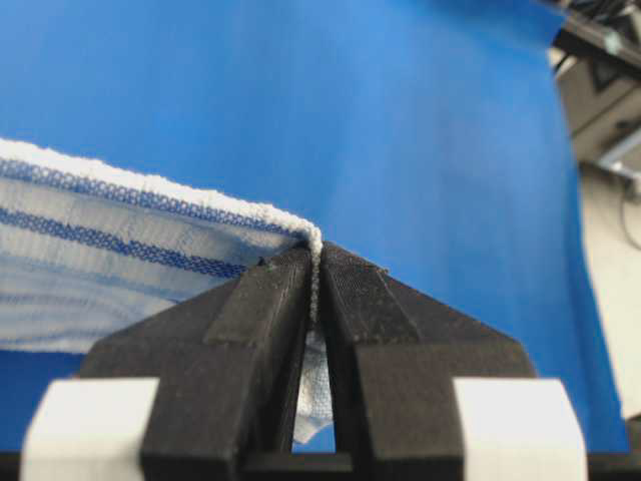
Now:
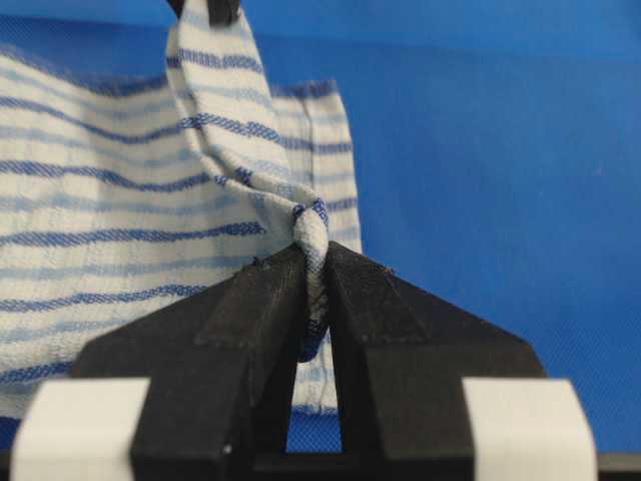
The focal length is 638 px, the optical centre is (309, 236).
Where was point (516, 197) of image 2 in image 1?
out of view
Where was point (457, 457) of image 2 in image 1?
on the gripper
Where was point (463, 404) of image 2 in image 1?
on the gripper
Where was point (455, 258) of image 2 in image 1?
out of view
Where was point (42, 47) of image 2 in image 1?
out of view
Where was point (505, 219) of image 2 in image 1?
out of view
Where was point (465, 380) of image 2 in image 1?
on the gripper
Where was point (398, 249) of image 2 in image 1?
out of view
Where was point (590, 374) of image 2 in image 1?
out of view
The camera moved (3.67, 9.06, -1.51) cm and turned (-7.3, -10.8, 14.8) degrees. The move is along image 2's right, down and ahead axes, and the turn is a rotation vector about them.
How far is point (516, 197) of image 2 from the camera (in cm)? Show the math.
Match in image 1: out of view, so can't triangulate
Depth by eye ~ 28.1 cm
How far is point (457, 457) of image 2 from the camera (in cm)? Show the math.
Match in image 1: it moves with the camera, so can't triangulate
Depth by eye ~ 6.7 cm
